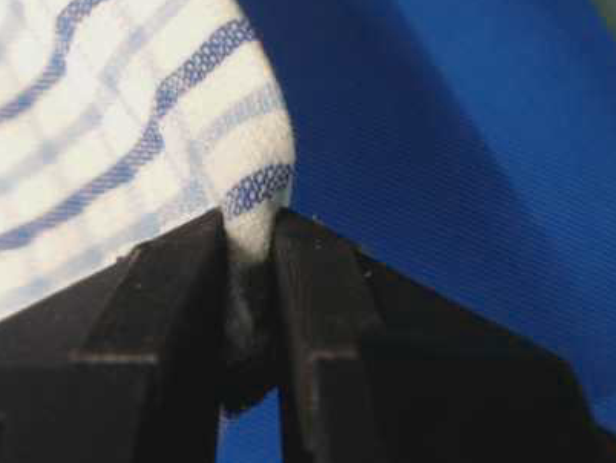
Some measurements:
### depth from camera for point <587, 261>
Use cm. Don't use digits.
twenty-three centimetres

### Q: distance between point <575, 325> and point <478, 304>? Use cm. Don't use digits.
two centimetres

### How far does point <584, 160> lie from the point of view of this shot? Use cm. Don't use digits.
twenty-four centimetres

